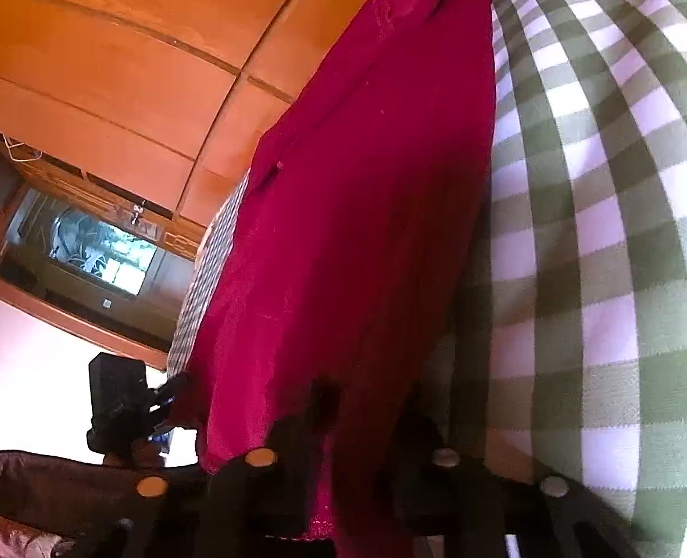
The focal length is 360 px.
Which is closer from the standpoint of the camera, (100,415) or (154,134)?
(100,415)

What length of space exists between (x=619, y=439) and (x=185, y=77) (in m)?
0.903

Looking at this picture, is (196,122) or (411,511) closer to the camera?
(411,511)

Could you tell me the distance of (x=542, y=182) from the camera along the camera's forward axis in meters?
0.109

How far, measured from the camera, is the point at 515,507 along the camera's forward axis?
6.5 centimetres

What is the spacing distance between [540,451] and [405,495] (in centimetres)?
4.1

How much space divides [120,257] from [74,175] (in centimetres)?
152.9

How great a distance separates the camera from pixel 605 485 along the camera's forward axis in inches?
2.39

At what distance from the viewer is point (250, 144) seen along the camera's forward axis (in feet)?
2.805

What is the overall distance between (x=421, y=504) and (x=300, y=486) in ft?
0.094

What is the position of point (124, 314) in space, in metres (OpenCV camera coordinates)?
(-2.284, 0.334, 3.221)

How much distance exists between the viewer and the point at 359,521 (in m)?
0.091

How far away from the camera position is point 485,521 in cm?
5.8

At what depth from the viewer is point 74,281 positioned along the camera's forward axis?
2.914 meters

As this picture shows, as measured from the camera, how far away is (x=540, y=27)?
0.130m

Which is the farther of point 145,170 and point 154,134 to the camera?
point 145,170

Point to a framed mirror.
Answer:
(87, 257)

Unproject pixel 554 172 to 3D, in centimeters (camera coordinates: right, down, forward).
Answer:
(7.3, -3.8, 10.6)
